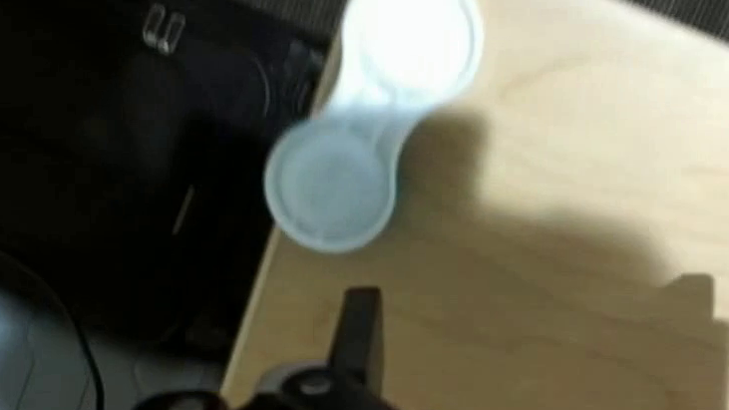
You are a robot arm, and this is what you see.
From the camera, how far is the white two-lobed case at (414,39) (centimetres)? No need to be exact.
Close to 17 centimetres.

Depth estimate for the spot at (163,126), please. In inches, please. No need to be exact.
The depth is 28 inches.

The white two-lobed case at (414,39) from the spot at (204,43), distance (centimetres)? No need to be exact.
I get 57 centimetres.

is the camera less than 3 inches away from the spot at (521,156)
No.

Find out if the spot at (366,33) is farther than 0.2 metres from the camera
No.

